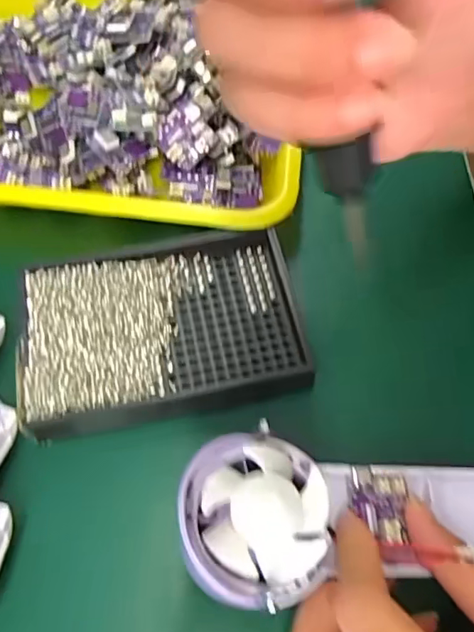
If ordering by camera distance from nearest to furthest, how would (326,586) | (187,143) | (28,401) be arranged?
(326,586) → (28,401) → (187,143)

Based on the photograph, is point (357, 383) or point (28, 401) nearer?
point (28, 401)

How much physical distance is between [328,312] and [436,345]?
5.8cm

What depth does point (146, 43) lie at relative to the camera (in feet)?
1.195

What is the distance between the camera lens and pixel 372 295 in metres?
0.277

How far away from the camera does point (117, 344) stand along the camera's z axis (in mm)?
259

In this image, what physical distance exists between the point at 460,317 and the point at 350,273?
0.194 ft

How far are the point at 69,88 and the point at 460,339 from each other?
270 millimetres

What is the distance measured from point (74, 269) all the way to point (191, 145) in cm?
10.2

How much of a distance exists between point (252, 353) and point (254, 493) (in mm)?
86

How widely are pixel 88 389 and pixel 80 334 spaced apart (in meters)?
0.029

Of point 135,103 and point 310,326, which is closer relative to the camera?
point 310,326

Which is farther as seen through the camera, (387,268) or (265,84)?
(387,268)

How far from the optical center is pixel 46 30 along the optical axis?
14.70 inches

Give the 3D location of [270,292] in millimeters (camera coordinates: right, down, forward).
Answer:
(18, -12, 282)

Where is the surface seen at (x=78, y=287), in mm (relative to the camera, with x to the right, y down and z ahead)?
(-81, -13, 273)

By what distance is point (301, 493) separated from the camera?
7.59 inches

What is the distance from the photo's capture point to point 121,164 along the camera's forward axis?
311mm

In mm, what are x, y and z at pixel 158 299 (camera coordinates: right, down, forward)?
(-41, -8, 276)

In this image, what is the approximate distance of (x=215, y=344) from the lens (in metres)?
0.265

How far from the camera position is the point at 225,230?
0.288m

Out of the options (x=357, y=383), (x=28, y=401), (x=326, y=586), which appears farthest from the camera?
(x=357, y=383)

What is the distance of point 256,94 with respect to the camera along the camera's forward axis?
157 mm
